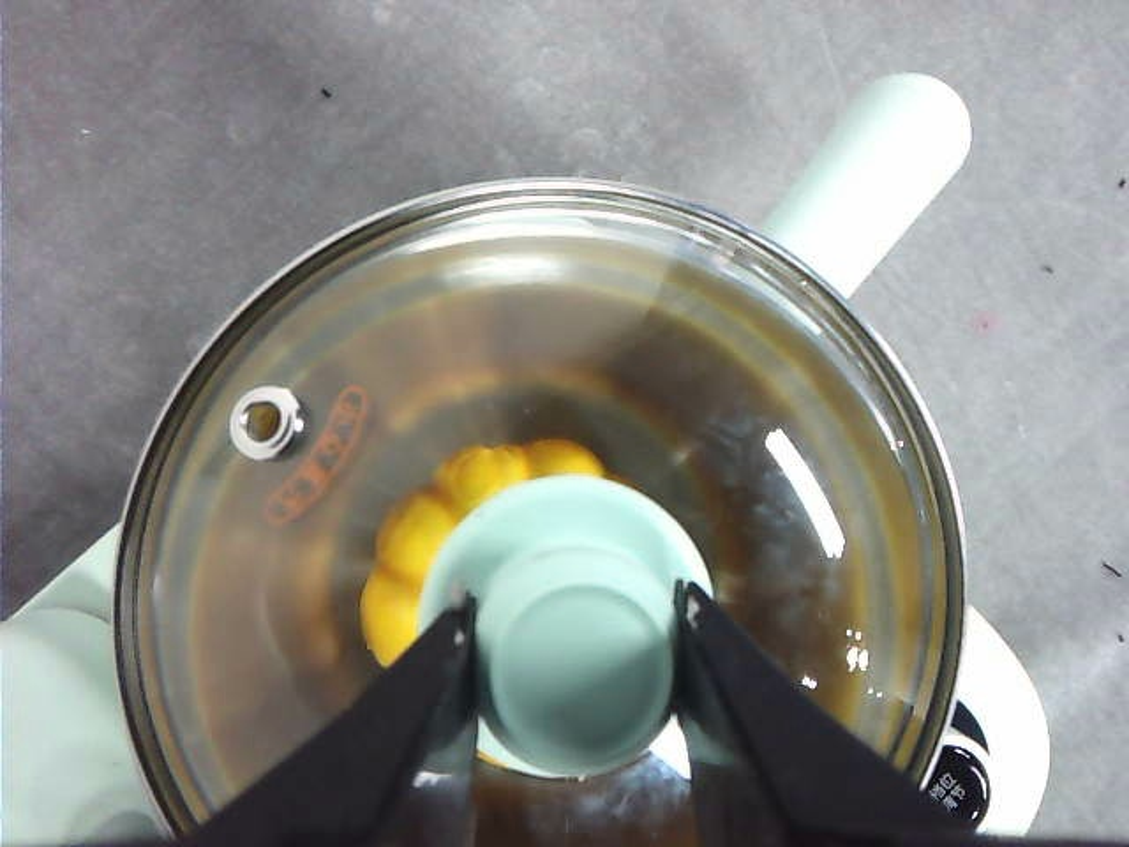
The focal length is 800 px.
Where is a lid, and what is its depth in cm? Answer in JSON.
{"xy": [484, 325], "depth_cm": 15.5}
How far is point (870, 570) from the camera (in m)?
0.158
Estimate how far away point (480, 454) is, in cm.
16.2
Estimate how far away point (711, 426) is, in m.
0.159
